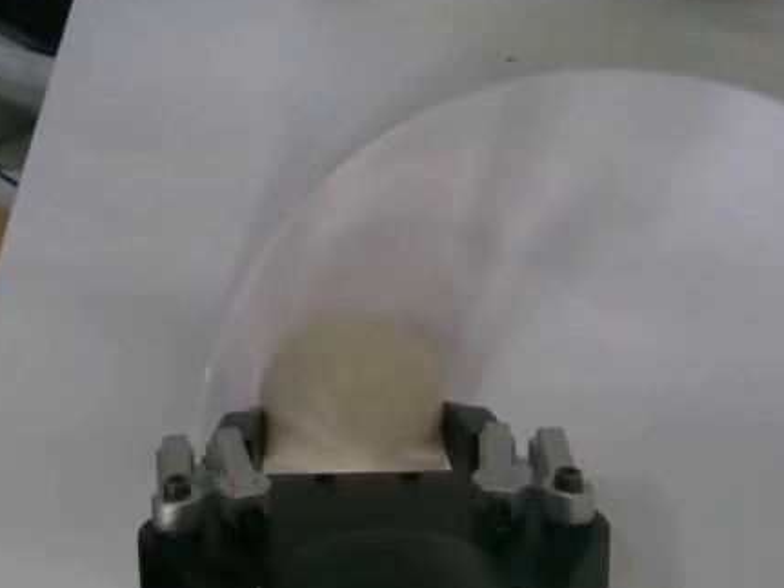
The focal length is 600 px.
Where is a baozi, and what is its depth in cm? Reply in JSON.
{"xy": [353, 383], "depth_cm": 22.4}
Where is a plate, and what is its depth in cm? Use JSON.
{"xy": [628, 290], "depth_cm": 24.2}
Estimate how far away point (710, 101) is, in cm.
22.3
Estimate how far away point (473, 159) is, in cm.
23.6
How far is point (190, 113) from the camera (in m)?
0.271
